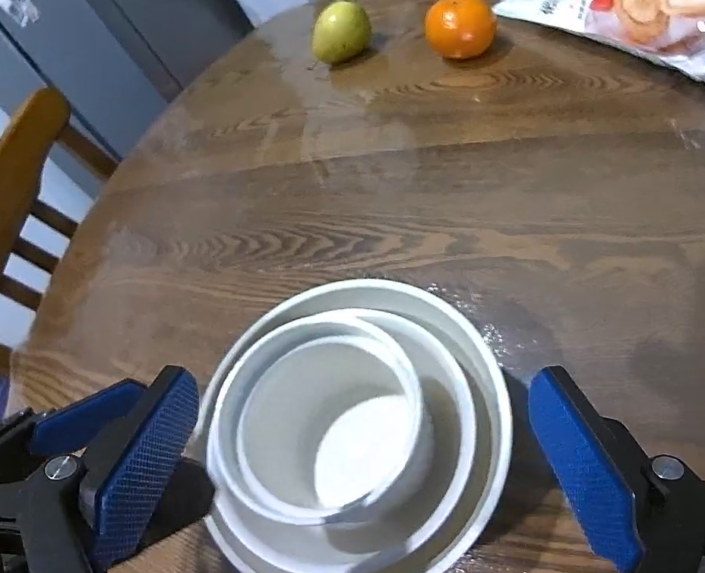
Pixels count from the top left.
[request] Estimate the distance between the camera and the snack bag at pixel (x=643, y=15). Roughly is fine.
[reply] Roughly 23 cm.
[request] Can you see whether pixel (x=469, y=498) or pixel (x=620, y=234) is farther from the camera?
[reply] It's pixel (x=620, y=234).
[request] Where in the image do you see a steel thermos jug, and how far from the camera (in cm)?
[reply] I can't see the steel thermos jug here.
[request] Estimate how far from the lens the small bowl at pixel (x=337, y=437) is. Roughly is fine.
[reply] Close to 22 cm.
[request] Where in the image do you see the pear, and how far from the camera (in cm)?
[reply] (x=343, y=30), 38 cm
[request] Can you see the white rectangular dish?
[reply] No
